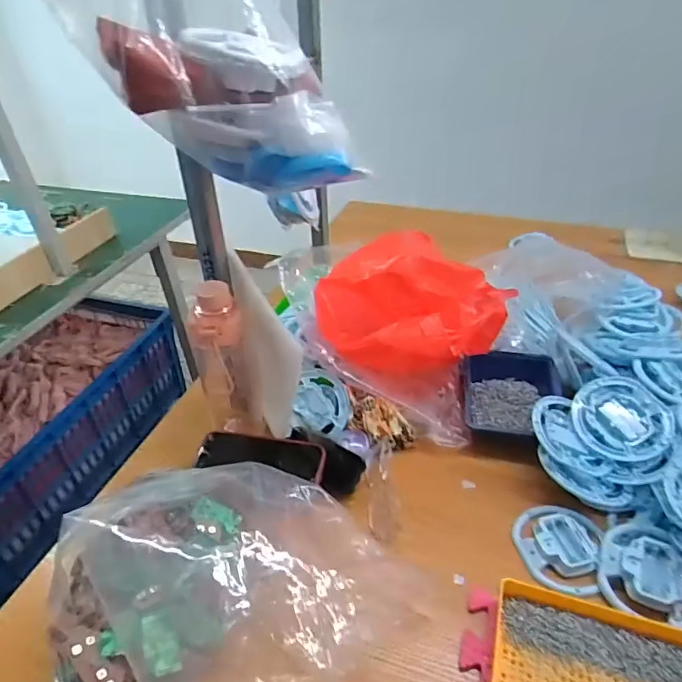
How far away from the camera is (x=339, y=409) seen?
674 millimetres

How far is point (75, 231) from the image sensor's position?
46.31 inches

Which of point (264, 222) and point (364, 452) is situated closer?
point (364, 452)

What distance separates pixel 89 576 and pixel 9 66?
253.4cm

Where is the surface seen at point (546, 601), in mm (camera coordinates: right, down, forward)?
(197, 251, 482)

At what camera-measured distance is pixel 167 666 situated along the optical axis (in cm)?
42.6

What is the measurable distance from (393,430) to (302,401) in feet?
0.424

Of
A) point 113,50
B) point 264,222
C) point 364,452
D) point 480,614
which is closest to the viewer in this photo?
point 113,50

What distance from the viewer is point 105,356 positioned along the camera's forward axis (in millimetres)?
1480

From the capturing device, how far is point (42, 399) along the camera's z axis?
4.260 feet

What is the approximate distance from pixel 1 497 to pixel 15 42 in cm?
201.1

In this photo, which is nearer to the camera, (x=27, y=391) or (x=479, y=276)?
(x=479, y=276)

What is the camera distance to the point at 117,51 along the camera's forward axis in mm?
383

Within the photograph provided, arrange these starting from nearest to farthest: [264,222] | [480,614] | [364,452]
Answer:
[480,614]
[364,452]
[264,222]

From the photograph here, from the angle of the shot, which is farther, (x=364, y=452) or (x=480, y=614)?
(x=364, y=452)

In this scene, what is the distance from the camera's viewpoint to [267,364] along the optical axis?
0.624 m

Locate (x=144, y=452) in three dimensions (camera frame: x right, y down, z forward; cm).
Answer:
(-27.0, 15.4, 67.9)

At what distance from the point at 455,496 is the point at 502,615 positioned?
0.158 metres

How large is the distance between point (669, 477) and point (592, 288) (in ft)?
1.125

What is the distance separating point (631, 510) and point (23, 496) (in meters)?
1.229

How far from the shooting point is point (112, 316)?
1.694 metres

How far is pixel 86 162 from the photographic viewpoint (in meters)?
2.468

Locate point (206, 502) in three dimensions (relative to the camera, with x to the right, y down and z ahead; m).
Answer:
(-0.151, 0.182, 0.553)
